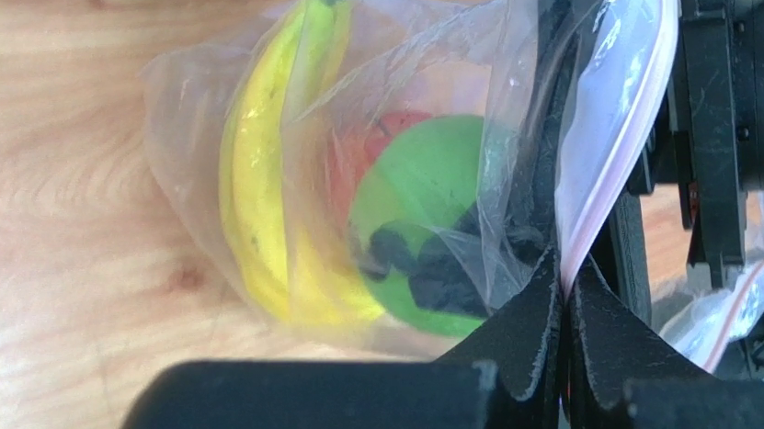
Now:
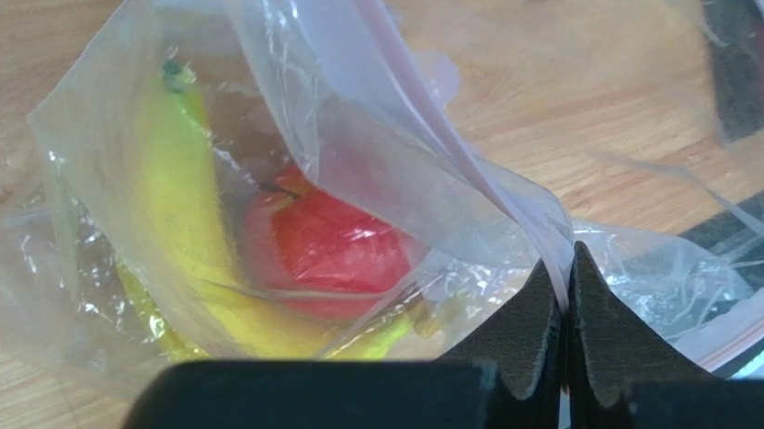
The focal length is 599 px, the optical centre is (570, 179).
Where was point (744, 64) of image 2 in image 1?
hidden
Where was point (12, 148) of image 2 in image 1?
[96, 166]
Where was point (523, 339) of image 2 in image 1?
on the gripper
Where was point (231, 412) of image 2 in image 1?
on the gripper
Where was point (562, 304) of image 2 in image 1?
on the gripper
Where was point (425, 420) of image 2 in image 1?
on the gripper
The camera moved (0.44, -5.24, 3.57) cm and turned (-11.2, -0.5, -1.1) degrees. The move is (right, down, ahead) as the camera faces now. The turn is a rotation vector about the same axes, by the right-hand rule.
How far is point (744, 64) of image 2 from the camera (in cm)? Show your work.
Same point in image 1: hidden, so can't triangulate
Depth by eye ≈ 51.0 cm
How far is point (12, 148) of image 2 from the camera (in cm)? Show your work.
Same point in image 1: (96, 166)
Lens distortion: too large to triangulate
Depth by eye ≈ 24.1 cm
